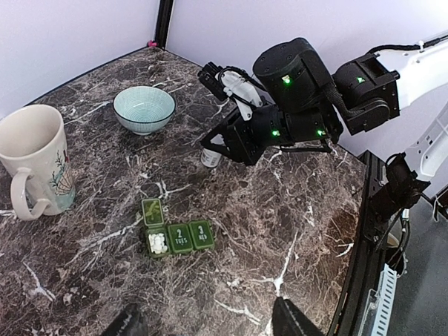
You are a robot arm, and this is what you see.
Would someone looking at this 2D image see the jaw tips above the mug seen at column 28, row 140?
no

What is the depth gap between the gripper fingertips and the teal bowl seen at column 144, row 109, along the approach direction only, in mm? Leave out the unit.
419

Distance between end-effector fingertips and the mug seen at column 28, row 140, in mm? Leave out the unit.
321

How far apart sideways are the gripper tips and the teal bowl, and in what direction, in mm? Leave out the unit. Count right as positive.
-121

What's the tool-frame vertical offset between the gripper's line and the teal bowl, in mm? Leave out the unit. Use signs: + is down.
-19

